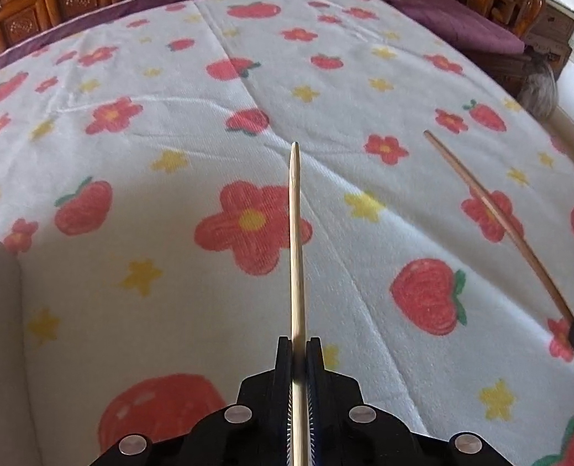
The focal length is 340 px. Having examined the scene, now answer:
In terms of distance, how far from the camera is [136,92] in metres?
0.294

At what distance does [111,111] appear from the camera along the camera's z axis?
0.908 ft

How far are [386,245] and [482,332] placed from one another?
82mm

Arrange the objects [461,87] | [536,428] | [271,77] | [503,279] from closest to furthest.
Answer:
[536,428] → [503,279] → [271,77] → [461,87]

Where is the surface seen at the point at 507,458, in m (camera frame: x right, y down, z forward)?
(0.127, 0.126, 0.131)

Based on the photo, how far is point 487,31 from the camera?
0.746 metres

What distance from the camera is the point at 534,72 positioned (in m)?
1.123

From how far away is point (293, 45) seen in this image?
1.158ft

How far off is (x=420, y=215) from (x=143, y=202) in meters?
0.189

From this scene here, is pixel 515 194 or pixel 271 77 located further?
pixel 271 77

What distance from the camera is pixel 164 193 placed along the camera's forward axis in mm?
222

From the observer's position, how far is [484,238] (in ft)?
0.704

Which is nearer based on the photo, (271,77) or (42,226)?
(42,226)

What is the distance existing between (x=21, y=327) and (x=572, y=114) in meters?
1.973

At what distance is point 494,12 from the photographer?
34.77 inches

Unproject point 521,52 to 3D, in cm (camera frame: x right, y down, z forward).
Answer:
(75.1, -61.5, 79.9)

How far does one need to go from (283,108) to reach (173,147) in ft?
0.322

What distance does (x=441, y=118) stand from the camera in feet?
0.953

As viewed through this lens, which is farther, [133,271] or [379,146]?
[379,146]

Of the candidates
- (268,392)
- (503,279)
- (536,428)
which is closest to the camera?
(268,392)

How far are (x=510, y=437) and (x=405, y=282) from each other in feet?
0.386

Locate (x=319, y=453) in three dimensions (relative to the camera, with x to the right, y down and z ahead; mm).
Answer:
(7, 49, 64)

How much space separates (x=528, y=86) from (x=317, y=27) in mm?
1384
